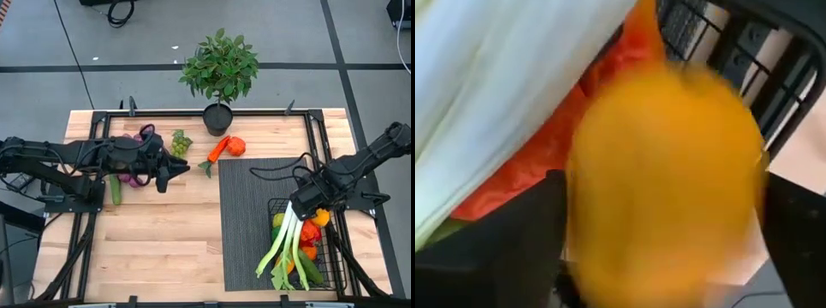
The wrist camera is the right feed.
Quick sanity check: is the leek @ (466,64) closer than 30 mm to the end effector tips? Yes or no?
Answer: No.
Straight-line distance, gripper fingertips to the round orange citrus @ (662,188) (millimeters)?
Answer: 9 mm, roughly.
